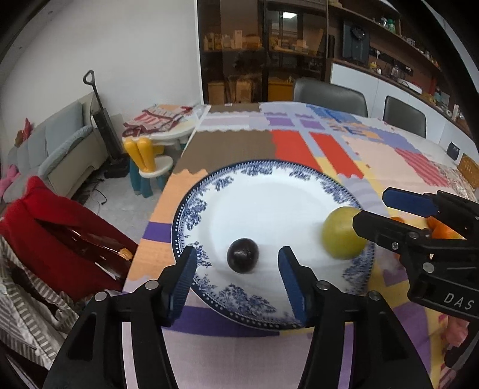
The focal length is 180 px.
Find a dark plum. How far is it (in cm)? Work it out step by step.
Position in the image: (242, 255)
Edges: (242, 238), (242, 273)
Size in the image = 273 - 238 = 35 px
Actual size ≈ 2.9 cm
Depth = focal length * actual size / size in the image = 180 * 2.9 / 35 = 14.9 cm
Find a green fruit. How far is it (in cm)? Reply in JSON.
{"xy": [341, 233], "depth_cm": 13.8}
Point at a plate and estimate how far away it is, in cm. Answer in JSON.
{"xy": [192, 215], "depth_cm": 19.2}
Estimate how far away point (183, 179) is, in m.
0.253
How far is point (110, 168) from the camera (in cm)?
153.5
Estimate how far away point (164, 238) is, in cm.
18.0
